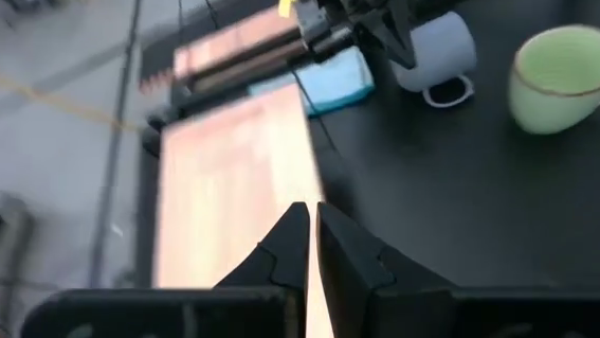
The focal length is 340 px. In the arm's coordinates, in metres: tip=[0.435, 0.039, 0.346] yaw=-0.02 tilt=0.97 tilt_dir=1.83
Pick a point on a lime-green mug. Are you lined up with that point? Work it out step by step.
Lime-green mug: pixel (564, 71)
Where the gripper would land if it went straight down: (411, 331)
Error right in the image ≈ 0.201 m
Error up in the image ≈ 0.215 m
Image right, in the arm's axes = (cos(yaw), sin(yaw)) = (cos(-0.02), sin(-0.02)) = (1.000, -0.020)
Image up, in the arm's axes = (-sin(yaw), cos(yaw)) = (0.020, 1.000)
Move = error right · image right + error up · image up = 0.201 · (1.000, -0.020) + 0.215 · (0.020, 1.000) = (0.205, 0.211) m
Goal = tip + move = (0.435, 0.039) + (0.205, 0.211) = (0.640, 0.250) m
Length of the move = √(0.205² + 0.211²) = 0.294 m
Lined up (within 0.02 m)? 0.294 ≥ 0.02, so no
